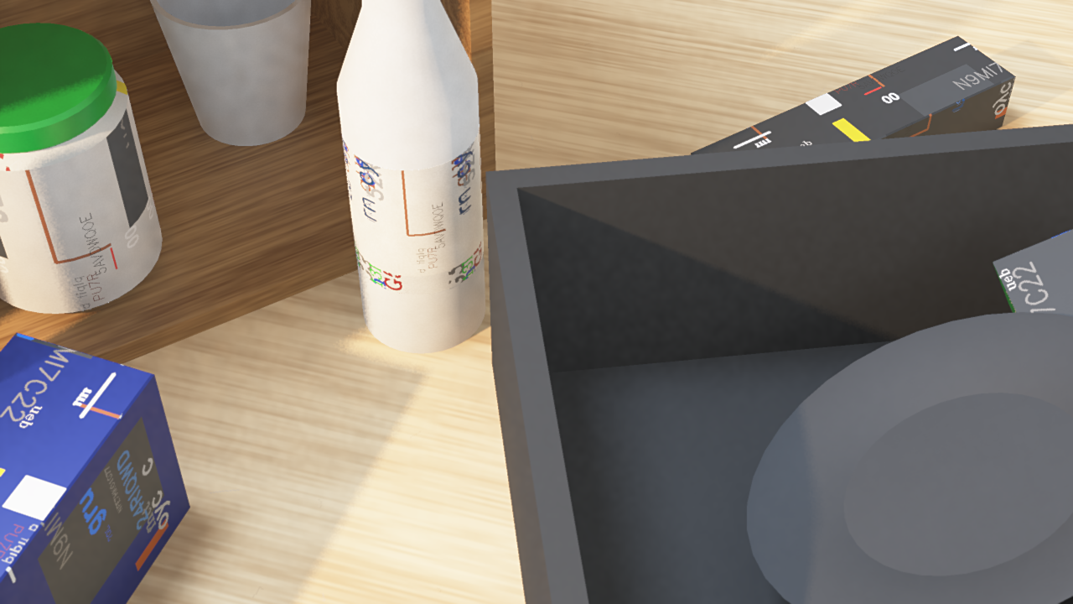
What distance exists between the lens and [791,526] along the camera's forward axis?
1.946 feet

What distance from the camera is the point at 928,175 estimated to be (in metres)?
0.656

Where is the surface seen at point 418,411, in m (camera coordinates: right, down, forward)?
(-0.054, 0.050, 0.704)

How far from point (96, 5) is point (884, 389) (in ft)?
1.572

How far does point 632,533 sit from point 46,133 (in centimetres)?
30.4

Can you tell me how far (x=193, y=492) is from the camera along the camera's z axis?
0.672 m

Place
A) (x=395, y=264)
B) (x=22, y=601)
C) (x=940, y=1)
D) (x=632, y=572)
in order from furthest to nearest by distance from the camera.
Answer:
(x=940, y=1), (x=395, y=264), (x=632, y=572), (x=22, y=601)

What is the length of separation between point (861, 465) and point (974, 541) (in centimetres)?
6.9

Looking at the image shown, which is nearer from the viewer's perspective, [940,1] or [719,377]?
[719,377]

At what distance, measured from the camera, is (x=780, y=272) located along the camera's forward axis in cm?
68.7

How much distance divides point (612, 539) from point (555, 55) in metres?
0.346

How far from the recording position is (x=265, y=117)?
31.69 inches

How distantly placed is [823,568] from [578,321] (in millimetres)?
178

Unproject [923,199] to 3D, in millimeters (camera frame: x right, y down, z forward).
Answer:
(169, -45, 666)

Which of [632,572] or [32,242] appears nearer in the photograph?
[632,572]

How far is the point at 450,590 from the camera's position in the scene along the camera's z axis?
63.6 cm

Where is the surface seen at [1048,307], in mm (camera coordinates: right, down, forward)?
(208, 2, 622)

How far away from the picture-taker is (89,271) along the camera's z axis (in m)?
0.711

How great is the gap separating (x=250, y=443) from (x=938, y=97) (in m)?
0.401

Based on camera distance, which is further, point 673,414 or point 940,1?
point 940,1

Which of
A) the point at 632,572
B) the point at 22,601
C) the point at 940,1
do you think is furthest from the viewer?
the point at 940,1

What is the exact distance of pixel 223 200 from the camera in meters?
0.789

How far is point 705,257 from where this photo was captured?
0.675m
